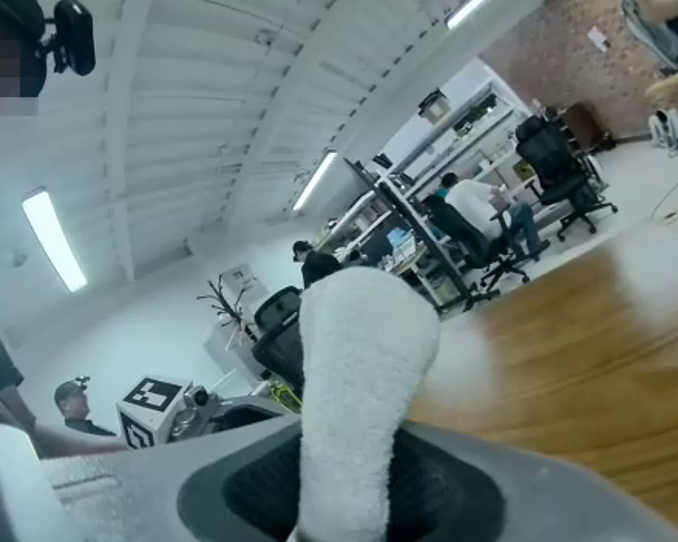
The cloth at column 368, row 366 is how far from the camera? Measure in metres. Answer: About 0.07 meters.
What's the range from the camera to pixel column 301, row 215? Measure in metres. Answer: About 4.71 meters.
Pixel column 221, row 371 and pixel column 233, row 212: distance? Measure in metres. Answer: About 2.13 meters.
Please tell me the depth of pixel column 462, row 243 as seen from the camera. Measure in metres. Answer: About 1.95 meters.
